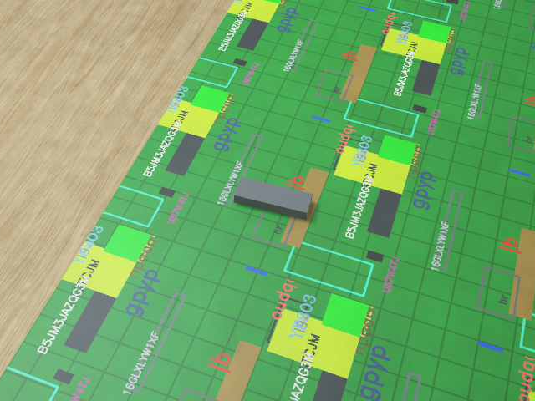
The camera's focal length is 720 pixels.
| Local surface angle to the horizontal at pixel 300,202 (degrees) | 0 |
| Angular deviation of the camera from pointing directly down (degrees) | 39 |
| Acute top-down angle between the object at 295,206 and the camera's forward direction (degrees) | 79 |
